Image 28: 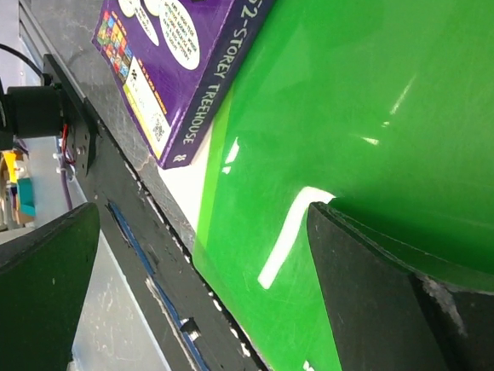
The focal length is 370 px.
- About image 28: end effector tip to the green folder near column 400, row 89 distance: 8.2 cm.
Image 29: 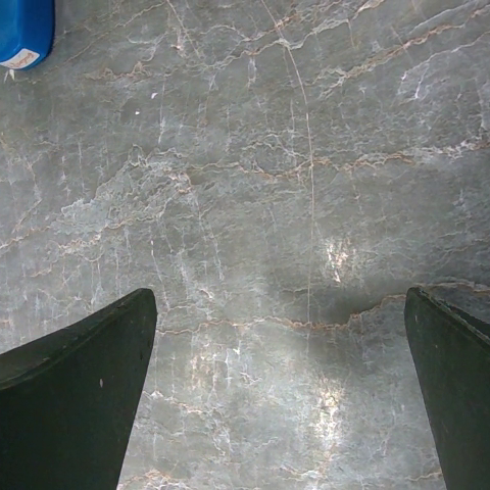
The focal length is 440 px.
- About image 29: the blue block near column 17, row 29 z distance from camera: 24.3 cm.
